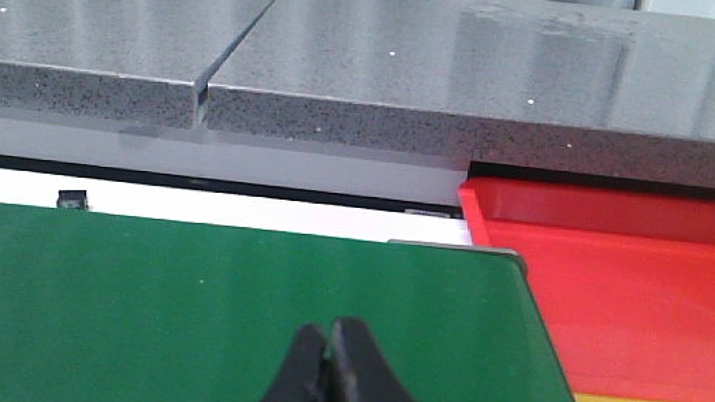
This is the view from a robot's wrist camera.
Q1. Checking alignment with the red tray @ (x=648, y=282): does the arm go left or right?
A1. right

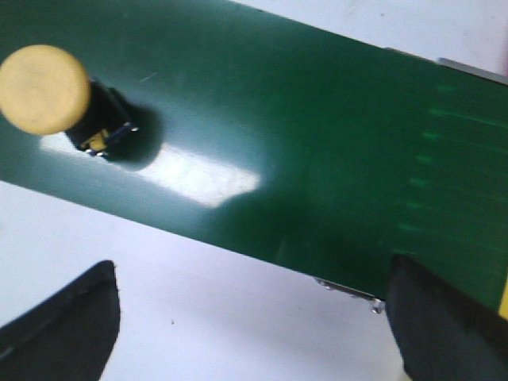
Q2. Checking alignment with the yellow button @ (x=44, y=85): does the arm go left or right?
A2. left

